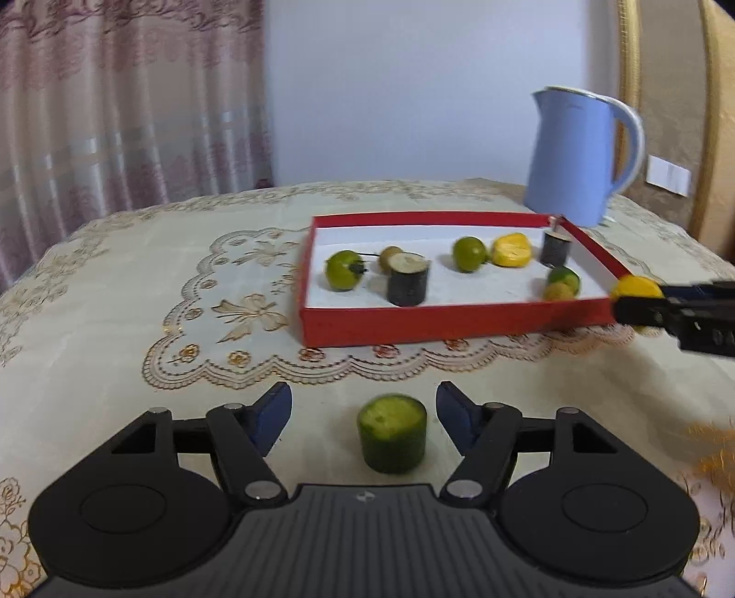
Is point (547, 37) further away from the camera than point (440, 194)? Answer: yes
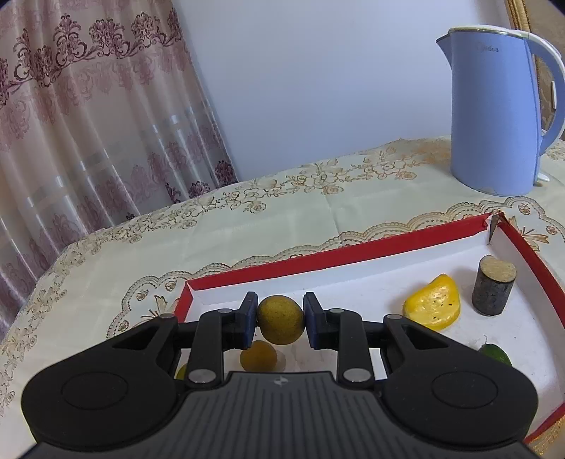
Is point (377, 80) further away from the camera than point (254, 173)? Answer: no
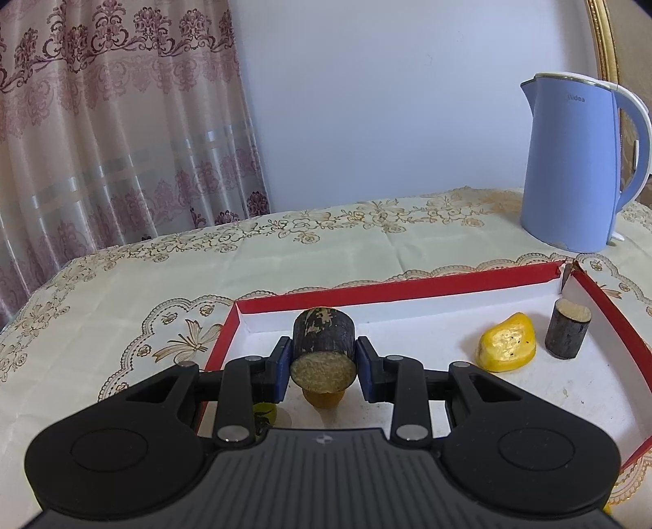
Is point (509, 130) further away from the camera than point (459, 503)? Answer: yes
